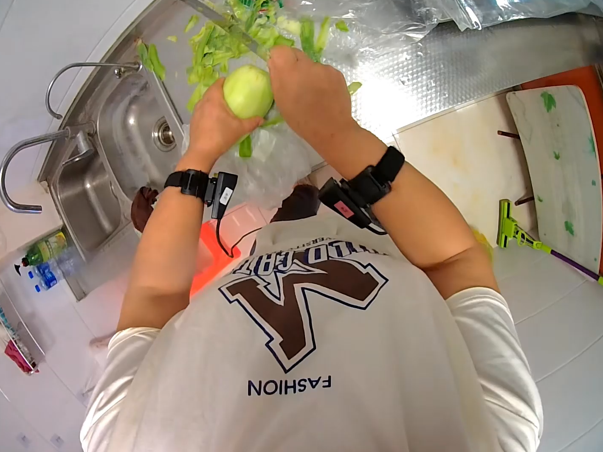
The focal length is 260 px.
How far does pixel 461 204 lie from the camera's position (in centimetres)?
110.0

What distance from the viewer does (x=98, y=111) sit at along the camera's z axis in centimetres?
50.8

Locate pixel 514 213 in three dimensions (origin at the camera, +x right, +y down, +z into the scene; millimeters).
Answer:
(1045, -73, 955)

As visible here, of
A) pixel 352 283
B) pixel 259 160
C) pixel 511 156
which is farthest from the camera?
pixel 511 156

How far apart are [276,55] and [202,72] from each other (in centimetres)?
30.6

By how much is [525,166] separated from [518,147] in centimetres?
10.7

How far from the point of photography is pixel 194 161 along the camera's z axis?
1.077 ft

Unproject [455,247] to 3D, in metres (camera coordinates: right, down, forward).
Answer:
(0.168, 0.022, 0.247)

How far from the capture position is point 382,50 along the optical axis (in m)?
0.332

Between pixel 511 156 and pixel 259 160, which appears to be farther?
pixel 511 156

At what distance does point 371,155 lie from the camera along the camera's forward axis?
0.855 ft

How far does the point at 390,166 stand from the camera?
25.9 centimetres

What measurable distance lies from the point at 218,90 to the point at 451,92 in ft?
4.350

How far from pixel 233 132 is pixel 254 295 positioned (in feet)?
0.820

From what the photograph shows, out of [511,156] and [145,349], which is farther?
[511,156]

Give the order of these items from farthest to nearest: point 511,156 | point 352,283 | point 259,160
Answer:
point 511,156 > point 259,160 > point 352,283

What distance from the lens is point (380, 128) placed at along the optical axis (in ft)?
3.548

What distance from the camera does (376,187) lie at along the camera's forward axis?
10.53 inches

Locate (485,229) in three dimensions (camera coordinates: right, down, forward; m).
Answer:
(0.937, 0.010, 1.084)

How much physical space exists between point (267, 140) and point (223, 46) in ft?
0.740

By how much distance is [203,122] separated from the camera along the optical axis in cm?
34.3

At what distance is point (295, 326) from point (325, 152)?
0.180 metres
